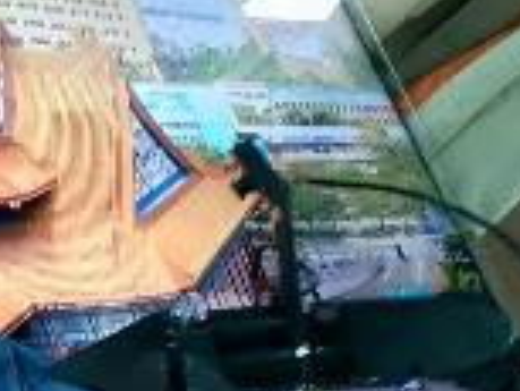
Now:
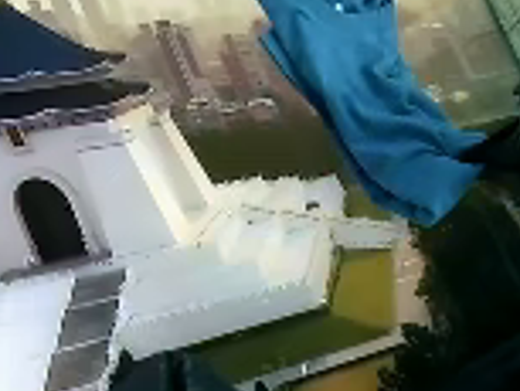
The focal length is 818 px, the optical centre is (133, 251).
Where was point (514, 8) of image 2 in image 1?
[433, 141]
